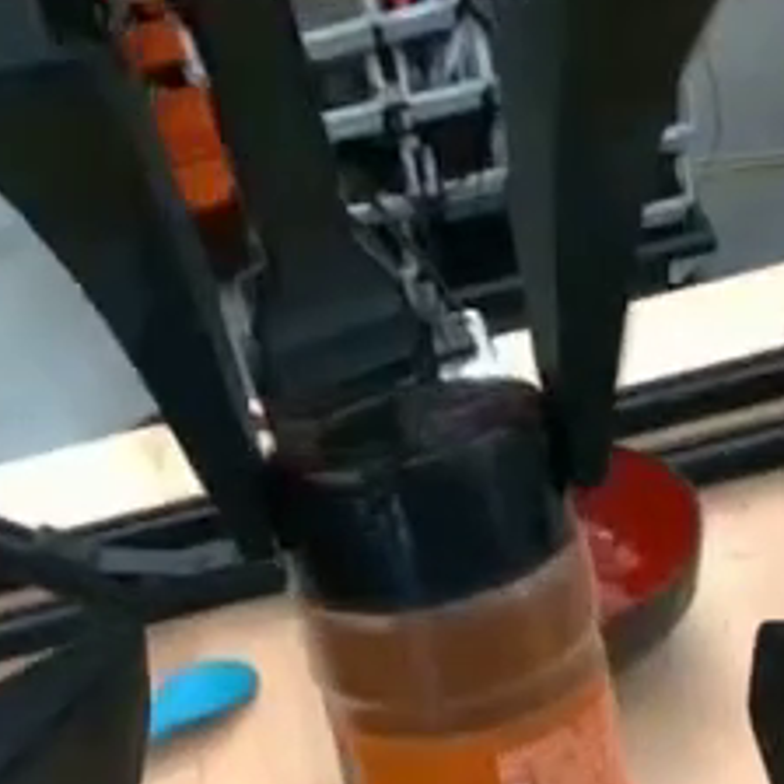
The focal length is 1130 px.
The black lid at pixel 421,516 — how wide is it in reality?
The black lid at pixel 421,516 measures 3.7 cm across.
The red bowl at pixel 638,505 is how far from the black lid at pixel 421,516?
The real-world distance between the black lid at pixel 421,516 and the red bowl at pixel 638,505 is approximately 35.6 cm.
